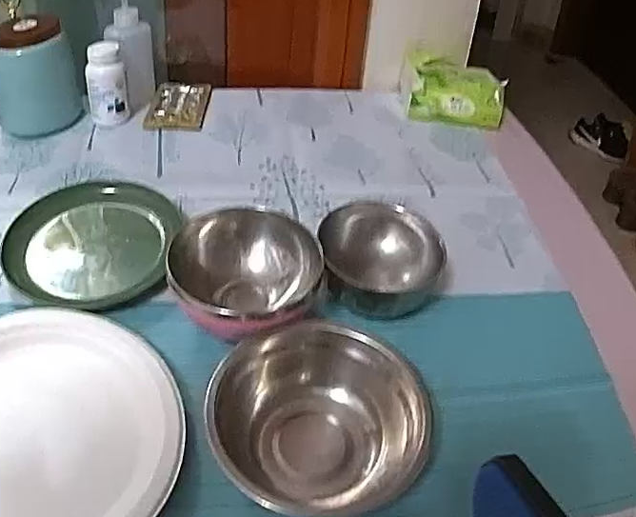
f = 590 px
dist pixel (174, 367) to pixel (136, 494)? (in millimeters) ~114 mm
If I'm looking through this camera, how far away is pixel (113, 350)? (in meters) Depth: 0.427 m.
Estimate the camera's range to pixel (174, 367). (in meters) 0.439 m, roughly.
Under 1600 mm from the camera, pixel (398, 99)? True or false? true
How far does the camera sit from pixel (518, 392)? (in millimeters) Close to 457 mm.
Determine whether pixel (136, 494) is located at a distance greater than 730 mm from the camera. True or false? false
